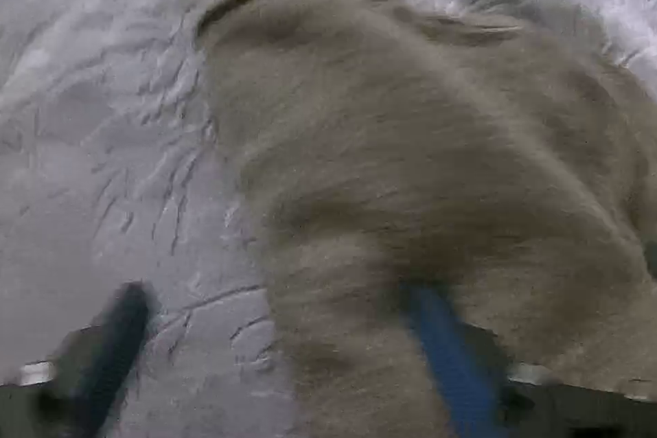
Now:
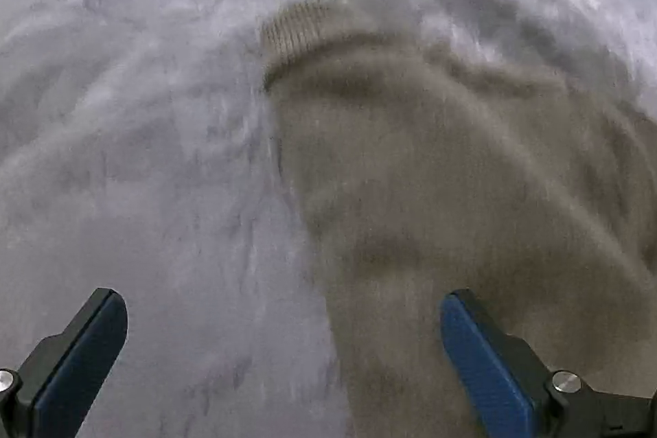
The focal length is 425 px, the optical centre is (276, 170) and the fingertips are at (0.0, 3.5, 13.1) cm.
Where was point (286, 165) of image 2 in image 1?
[218, 119]
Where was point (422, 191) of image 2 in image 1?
[369, 141]
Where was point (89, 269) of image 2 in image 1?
[23, 237]
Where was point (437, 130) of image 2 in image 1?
[380, 76]
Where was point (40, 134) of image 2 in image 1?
out of view
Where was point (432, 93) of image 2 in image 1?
[374, 36]
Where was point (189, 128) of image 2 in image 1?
[121, 86]
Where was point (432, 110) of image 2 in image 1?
[374, 55]
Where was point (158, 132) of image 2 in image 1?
[90, 92]
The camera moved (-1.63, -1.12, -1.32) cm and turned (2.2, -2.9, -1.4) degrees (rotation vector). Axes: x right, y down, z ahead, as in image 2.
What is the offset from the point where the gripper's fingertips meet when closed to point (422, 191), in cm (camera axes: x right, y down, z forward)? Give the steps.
Match in image 1: (369, 141)
Lens distortion: too large to triangulate
Depth ≈ 15.5 cm
Right of the camera ≈ 5.6 cm
Down from the camera ≈ 0.8 cm
Offset = (right, down, depth) - fingertips = (5.6, 0.8, 15.5) - (0.0, 3.5, 13.1) = (5.6, -2.7, 2.4) cm
Between the fingers? no
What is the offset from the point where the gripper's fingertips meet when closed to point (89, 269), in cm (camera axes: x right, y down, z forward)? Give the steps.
Match in image 1: (23, 237)
Lens distortion: too large to triangulate
Depth ≈ 16.0 cm
Right of the camera ≈ -7.7 cm
Down from the camera ≈ 4.1 cm
Offset = (right, down, depth) - fingertips = (-7.7, 4.1, 16.0) - (0.0, 3.5, 13.1) = (-7.7, 0.6, 2.9) cm
Between the fingers? no
